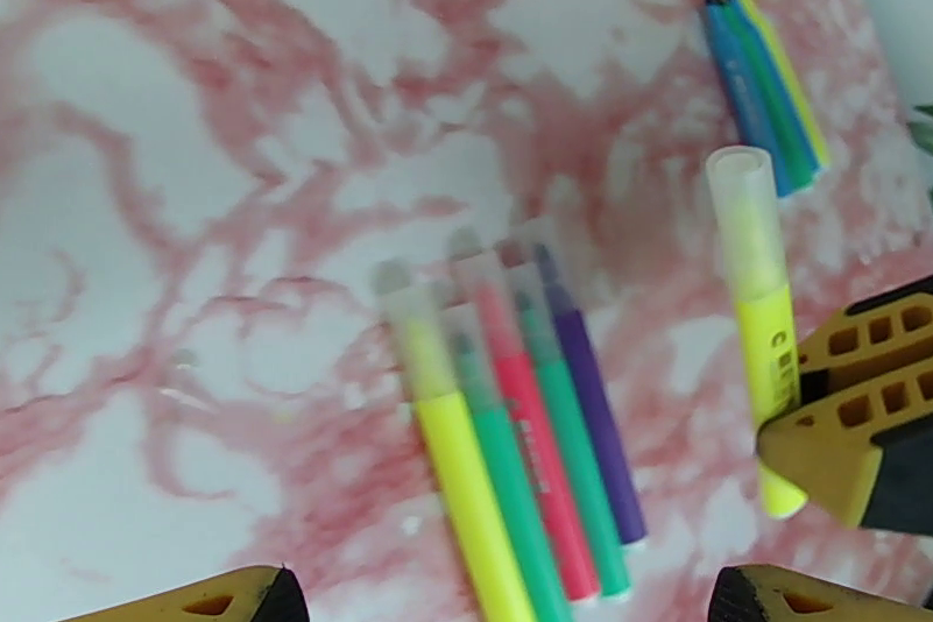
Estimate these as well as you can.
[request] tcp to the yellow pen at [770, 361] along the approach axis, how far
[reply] 0.094 m
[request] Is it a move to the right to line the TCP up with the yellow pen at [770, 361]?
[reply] yes
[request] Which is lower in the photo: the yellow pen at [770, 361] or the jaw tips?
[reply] the jaw tips
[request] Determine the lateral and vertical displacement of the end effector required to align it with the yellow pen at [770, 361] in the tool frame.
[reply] right: 0.079 m, down: 0.040 m
